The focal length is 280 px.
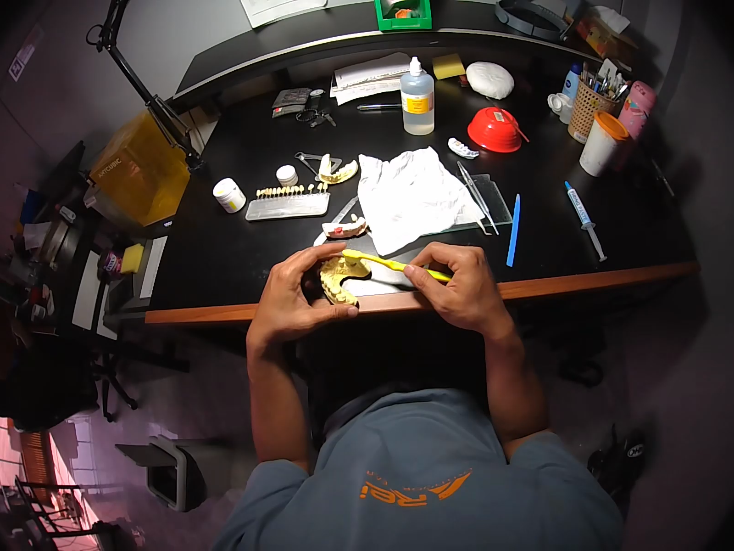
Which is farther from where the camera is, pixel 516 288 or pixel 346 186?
pixel 346 186

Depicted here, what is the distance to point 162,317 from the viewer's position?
0.395 meters

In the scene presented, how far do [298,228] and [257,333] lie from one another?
183 millimetres

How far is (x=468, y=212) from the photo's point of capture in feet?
1.289

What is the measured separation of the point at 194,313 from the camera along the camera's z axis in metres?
0.390

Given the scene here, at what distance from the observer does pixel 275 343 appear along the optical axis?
0.321 m

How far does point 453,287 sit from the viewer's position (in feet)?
0.977

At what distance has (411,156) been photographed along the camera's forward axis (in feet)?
1.501

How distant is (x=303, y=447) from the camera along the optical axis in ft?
1.198

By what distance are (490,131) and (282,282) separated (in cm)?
45.3

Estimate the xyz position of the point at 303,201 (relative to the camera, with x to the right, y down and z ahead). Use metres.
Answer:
(-0.103, -0.122, 0.445)

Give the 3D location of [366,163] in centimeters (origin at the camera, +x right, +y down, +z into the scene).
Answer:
(0.0, -17.7, 42.3)

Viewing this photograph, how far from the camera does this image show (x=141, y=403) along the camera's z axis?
1.107 m

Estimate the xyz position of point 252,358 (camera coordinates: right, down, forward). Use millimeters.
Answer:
(-142, 102, 318)

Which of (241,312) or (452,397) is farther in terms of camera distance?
(452,397)

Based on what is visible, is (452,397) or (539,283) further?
(452,397)

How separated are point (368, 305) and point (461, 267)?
13.0cm

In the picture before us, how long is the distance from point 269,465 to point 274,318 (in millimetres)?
225

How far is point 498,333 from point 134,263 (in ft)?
3.456

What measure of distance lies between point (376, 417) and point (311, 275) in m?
0.248

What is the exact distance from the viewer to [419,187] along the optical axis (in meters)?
0.419
